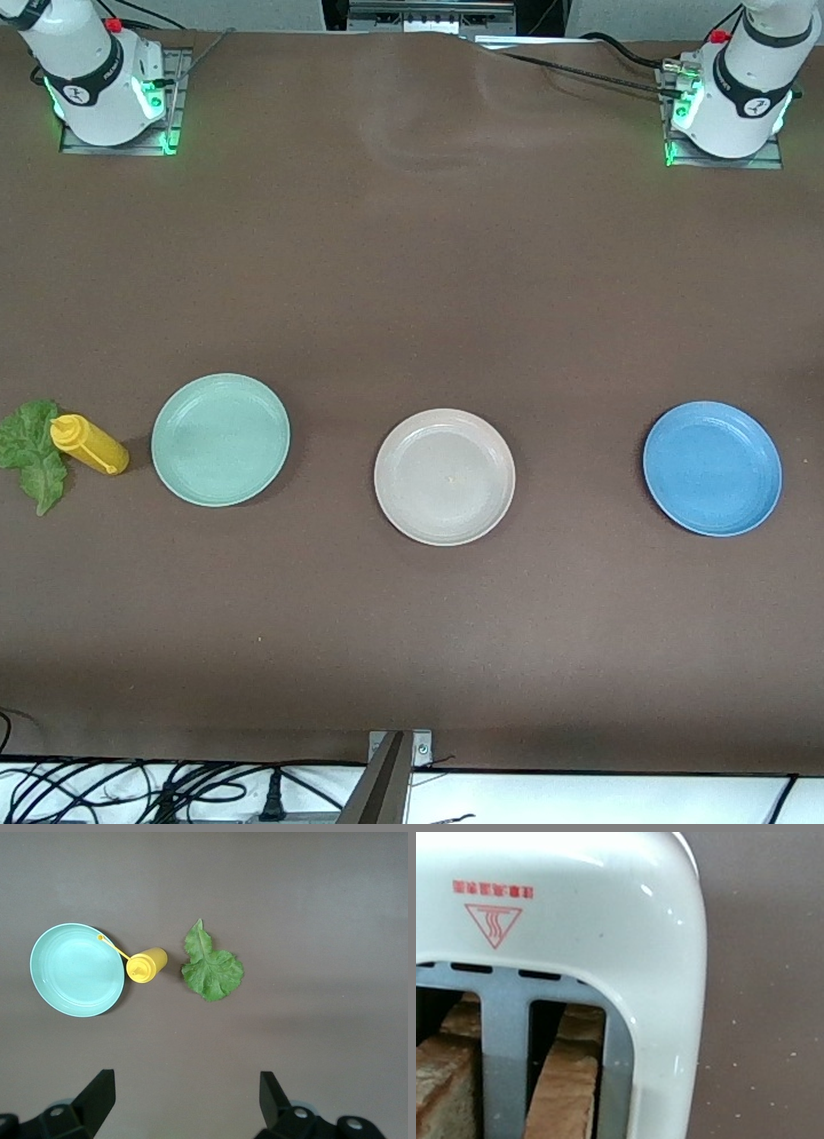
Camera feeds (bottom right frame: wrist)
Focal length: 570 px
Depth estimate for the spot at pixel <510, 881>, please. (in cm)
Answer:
17.1 centimetres.
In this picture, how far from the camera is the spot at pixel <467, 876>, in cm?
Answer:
17.1 centimetres.
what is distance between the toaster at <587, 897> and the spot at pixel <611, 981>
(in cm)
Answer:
2.6 centimetres.
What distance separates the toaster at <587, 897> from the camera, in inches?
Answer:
6.8 inches.
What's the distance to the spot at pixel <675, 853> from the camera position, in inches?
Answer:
7.3 inches.
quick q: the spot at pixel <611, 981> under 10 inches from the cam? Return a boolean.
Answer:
True
